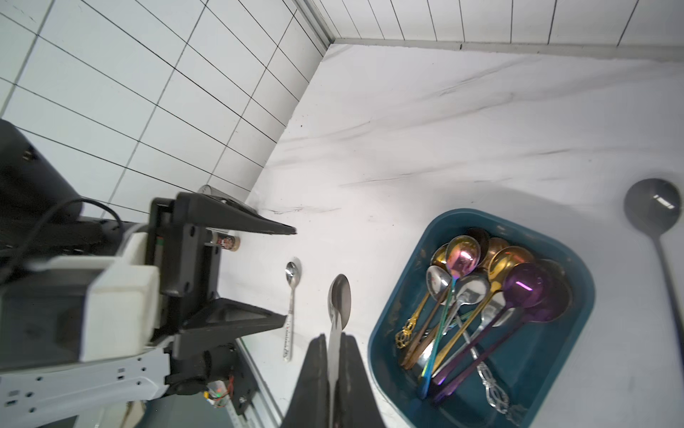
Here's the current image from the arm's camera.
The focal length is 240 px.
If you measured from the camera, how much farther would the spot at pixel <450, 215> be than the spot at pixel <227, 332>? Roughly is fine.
5 in
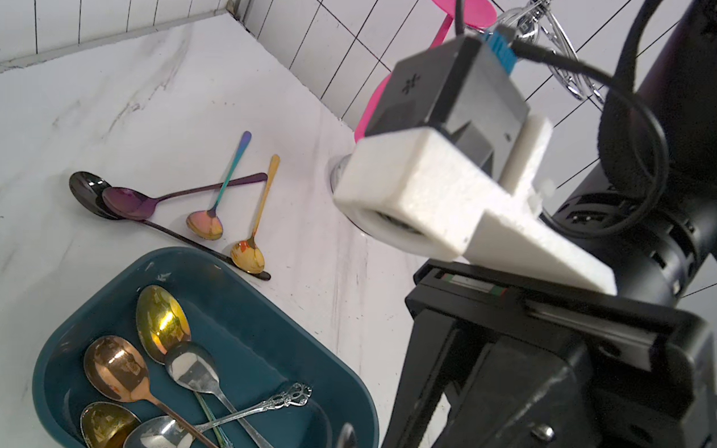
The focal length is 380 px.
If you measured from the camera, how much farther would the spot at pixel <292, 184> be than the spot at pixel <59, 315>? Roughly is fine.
10 in
